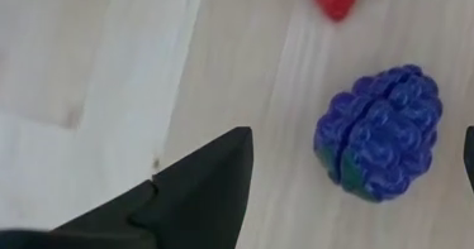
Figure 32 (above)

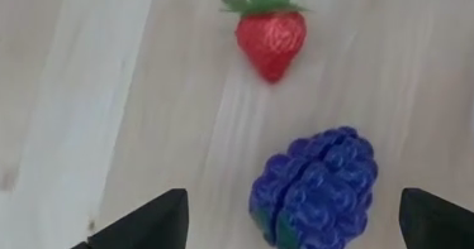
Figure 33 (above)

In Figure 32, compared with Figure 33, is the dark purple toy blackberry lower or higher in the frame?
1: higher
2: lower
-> 1
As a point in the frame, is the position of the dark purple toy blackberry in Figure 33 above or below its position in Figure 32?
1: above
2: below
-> 2
